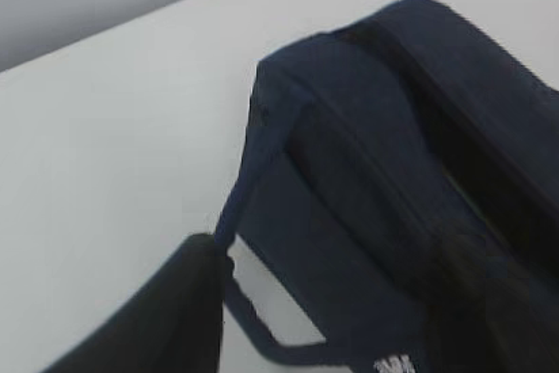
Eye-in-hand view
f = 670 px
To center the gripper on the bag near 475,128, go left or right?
Right
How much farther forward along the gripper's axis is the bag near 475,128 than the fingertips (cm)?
21.1 centimeters
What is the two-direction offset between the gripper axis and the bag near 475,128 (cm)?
Right: 7.9 centimeters / down: 6.0 centimeters
